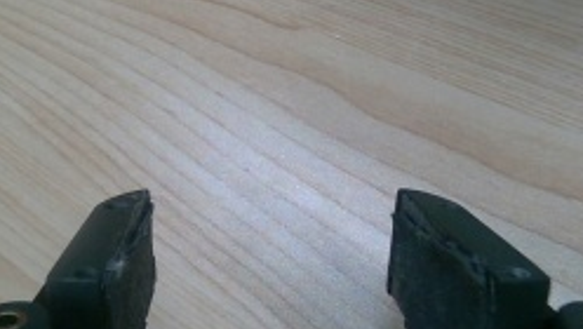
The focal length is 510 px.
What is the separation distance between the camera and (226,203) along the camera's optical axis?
146 mm

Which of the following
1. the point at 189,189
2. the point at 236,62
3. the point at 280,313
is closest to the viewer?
the point at 280,313

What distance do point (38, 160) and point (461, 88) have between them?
13.7 centimetres

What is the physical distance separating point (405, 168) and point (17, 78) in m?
0.15

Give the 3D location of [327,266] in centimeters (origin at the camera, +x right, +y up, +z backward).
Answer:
(0.9, -2.7, -13.2)

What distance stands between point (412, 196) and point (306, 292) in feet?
0.15

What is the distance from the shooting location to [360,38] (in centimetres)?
16.8

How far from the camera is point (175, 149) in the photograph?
0.16 meters

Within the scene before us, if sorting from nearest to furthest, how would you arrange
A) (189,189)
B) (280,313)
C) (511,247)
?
1. (511,247)
2. (280,313)
3. (189,189)

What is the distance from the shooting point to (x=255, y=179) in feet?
0.49

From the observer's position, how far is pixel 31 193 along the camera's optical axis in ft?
0.53

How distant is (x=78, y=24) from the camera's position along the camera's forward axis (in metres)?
0.20

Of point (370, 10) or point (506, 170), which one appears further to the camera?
point (370, 10)

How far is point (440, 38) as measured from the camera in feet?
0.54

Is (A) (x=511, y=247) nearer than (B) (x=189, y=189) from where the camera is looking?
Yes

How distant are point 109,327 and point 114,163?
10.2cm

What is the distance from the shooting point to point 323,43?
0.17 meters

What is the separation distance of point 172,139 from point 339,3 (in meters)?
0.07

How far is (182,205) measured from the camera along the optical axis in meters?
0.15

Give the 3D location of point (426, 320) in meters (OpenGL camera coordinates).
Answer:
(0.023, -0.027, -0.089)

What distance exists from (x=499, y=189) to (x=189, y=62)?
106mm

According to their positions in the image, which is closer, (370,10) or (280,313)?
(280,313)

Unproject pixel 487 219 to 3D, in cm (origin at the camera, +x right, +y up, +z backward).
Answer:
(4.8, -1.4, -13.2)
